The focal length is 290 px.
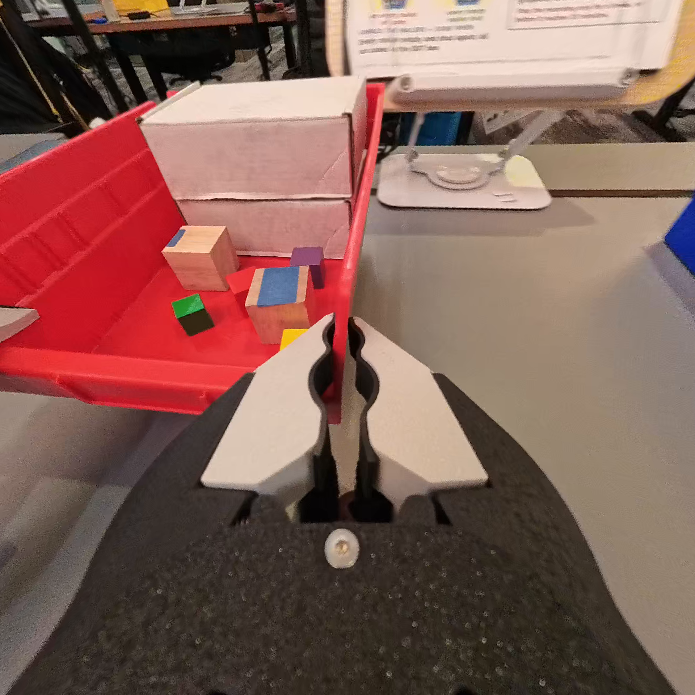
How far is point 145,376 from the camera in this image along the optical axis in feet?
0.453

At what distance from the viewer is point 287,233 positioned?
257 millimetres

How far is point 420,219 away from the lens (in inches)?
14.85

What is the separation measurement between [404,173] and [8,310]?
46.4 cm

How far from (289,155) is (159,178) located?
14.4 centimetres

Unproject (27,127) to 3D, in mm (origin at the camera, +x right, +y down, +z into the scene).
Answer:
(-856, -588, 780)

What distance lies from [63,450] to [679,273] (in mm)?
569

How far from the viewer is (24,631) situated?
6.13 inches

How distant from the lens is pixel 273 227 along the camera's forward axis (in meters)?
0.255

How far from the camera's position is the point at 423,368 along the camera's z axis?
97 millimetres

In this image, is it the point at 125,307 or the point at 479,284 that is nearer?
the point at 125,307

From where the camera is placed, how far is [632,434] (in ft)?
0.664

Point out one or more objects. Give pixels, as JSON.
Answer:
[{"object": "yellow cube", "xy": [291, 336]}]

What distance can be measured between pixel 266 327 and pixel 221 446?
0.443ft

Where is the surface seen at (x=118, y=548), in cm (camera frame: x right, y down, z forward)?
(-4.2, 3.7, 5.3)

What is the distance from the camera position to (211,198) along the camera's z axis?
0.785 ft

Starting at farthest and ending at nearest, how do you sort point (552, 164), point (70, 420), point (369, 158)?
point (552, 164) > point (70, 420) > point (369, 158)

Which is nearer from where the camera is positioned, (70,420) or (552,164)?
(70,420)
